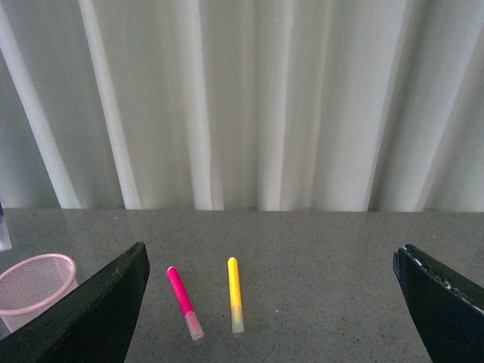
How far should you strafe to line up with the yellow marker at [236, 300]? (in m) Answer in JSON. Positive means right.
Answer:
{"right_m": -0.017}
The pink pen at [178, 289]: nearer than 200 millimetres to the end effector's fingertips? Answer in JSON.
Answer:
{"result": false}
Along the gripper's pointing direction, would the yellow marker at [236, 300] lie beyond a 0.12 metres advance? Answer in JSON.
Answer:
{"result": true}
